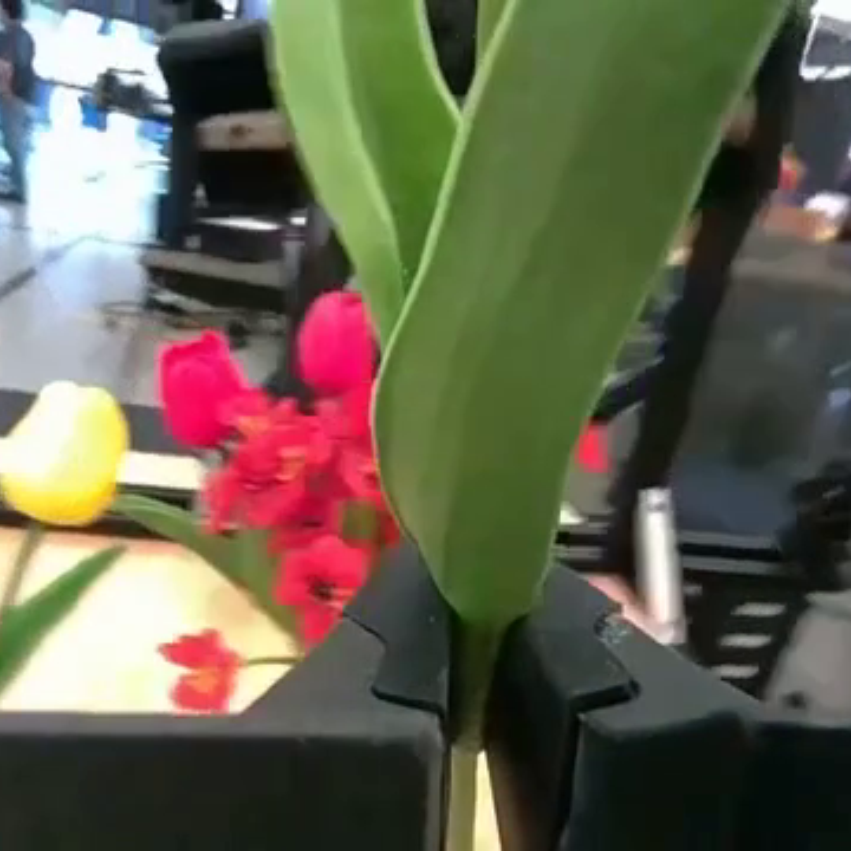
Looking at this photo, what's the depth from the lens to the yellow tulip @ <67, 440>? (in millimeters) 249 mm
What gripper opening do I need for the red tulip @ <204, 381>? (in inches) 1.4 in
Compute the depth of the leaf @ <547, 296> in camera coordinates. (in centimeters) 6.5 cm
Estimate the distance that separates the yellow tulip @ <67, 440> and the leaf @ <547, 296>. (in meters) 0.219 m
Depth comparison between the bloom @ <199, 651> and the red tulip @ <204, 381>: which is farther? the red tulip
